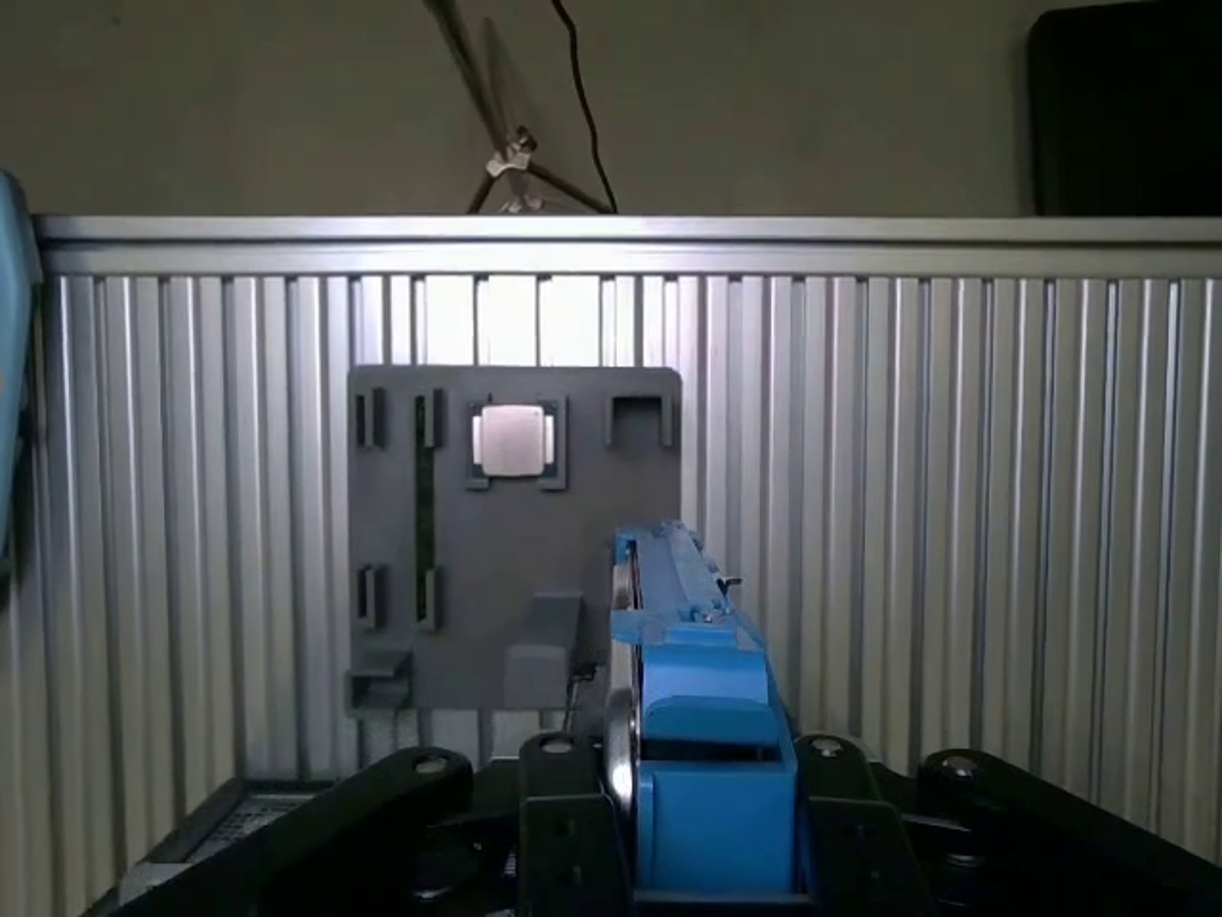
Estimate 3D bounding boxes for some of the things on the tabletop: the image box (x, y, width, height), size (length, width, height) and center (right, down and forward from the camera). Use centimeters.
gray plastic board: [346, 367, 336, 347], [20.8, 20.0, 14.2], [-5.9, 5.1, 40.2] cm

